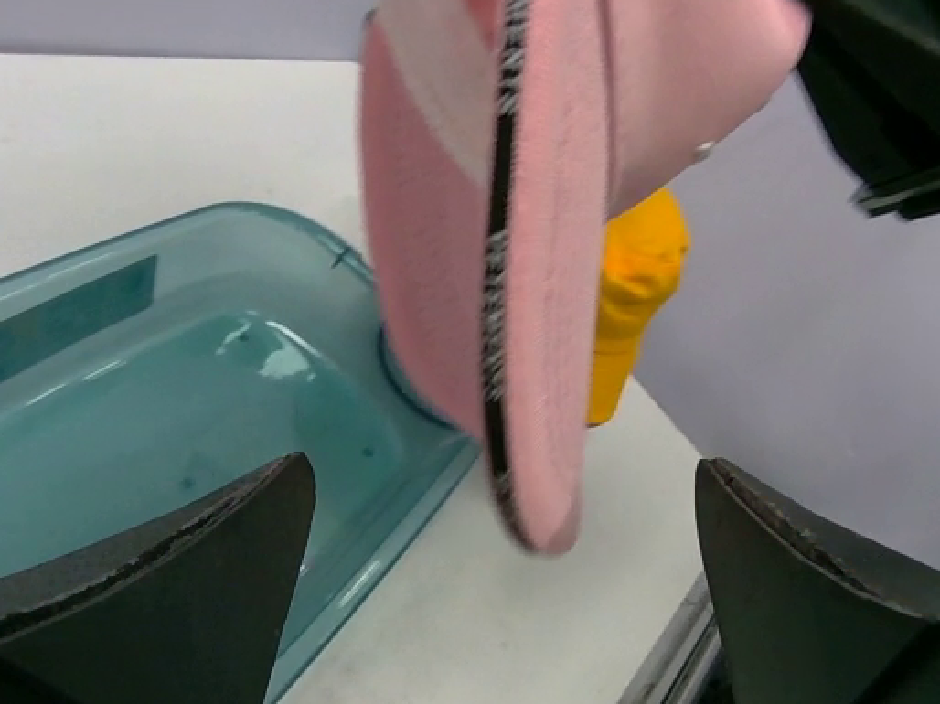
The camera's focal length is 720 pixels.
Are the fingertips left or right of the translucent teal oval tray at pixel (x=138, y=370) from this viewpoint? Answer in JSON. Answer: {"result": "right"}
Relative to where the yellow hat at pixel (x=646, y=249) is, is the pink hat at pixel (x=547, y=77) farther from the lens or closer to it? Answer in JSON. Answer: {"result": "closer"}
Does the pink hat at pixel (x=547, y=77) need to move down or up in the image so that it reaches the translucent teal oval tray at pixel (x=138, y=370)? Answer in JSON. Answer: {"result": "down"}
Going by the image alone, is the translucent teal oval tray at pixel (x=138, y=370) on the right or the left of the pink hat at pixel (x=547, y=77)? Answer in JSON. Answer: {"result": "left"}
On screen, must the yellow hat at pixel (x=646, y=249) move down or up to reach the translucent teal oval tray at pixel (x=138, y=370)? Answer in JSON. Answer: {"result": "down"}
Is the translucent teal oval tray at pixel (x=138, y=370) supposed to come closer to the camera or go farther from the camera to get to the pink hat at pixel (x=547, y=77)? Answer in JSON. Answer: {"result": "closer"}
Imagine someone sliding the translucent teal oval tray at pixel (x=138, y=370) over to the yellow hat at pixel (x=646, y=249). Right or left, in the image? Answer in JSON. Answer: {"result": "right"}
